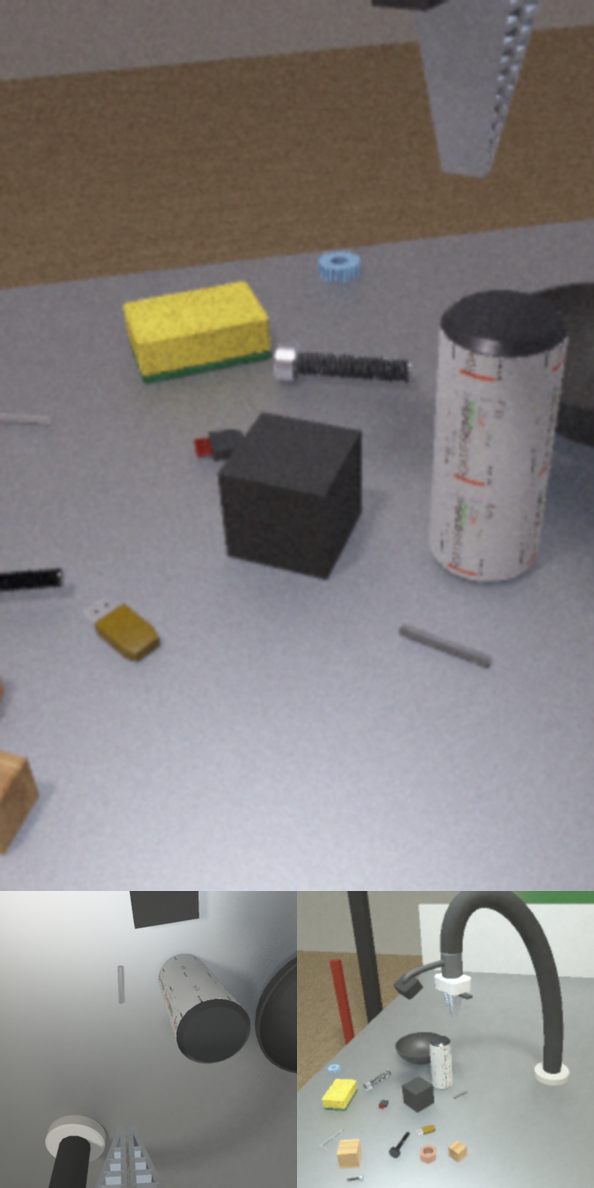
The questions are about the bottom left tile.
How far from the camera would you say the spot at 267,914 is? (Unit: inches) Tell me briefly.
Looks like 11.4 in.

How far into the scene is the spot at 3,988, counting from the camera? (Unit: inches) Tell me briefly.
The spot at 3,988 sits about 12.0 in away.

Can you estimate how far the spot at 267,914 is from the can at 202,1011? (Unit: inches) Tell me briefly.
roughly 6.6 in

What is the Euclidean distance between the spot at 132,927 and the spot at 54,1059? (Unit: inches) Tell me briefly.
Somewhere around 7.5 in.

